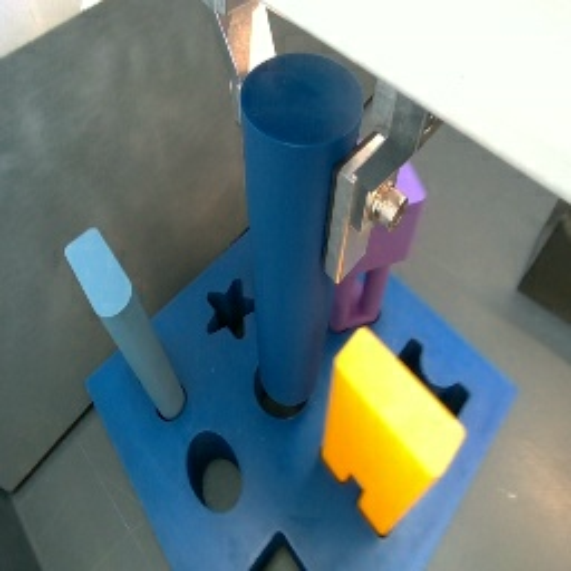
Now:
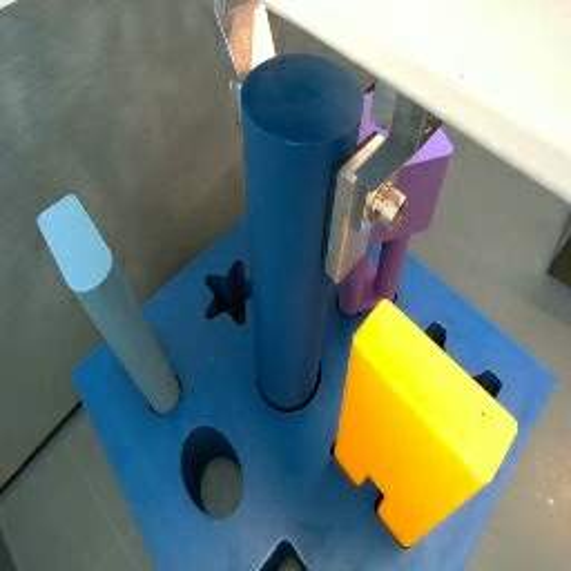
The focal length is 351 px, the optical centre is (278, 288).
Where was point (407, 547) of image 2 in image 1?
[383, 536]
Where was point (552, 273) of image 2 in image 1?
[521, 289]
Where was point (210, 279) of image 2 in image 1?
[211, 296]
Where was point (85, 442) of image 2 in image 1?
[96, 443]
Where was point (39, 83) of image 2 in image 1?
[54, 114]
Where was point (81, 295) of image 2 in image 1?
[106, 319]
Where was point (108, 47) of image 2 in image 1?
[117, 79]
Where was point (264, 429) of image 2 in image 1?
[260, 433]
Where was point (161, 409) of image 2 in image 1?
[168, 415]
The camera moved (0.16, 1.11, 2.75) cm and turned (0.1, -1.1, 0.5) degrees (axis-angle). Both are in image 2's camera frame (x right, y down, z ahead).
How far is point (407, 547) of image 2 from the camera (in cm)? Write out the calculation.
Same point in image 1: (383, 536)
Lens distortion: small, but non-square pixels can throw off triangulation
Estimated depth ≈ 17.9 cm
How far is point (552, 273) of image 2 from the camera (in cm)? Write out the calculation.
Same point in image 1: (521, 289)
Lens distortion: small
With the camera's turn undone = (521, 289) rotated by (-0.1, 1.1, -0.5) degrees = (531, 287)
Parallax in x = 531 − 552 = -21 px
Pixels from centre = 531 − 278 = 253 px
Depth = (focal length × move right − pixels from centre × move ahead) / parallax = (351 × 0.16 − 253 × 2.75) / (-21) = (56.16 − 695.75) / (-21) = -639.59 / (-21) = 30.5 cm
